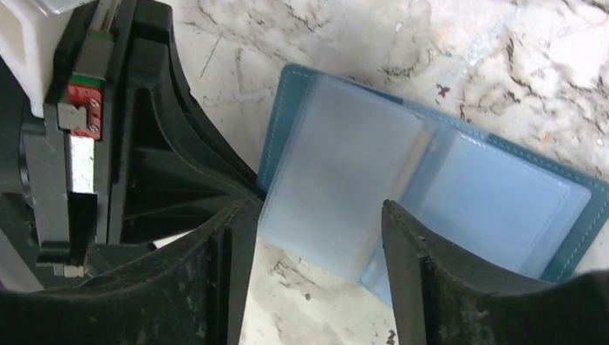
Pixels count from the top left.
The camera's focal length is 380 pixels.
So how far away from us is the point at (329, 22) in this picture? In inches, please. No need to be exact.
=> Around 8 in.
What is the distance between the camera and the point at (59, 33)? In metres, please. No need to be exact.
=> I'd estimate 0.11 m.
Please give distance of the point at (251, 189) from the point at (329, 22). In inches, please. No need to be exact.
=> They're about 4 in apart.
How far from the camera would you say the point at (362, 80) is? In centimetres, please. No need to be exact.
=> 19 cm or so.
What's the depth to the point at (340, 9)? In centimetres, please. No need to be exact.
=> 19 cm, roughly.
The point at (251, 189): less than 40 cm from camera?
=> yep
